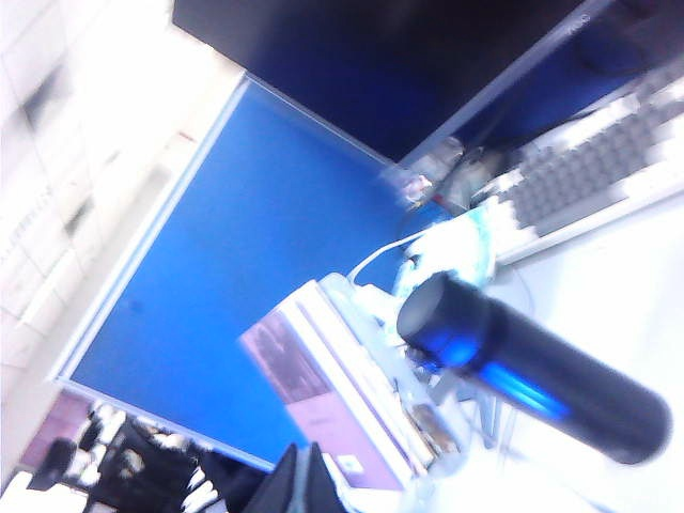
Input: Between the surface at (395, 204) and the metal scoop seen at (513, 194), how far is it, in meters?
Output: I can't spot any metal scoop.
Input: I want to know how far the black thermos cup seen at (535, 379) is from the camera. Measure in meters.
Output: Roughly 0.349m.
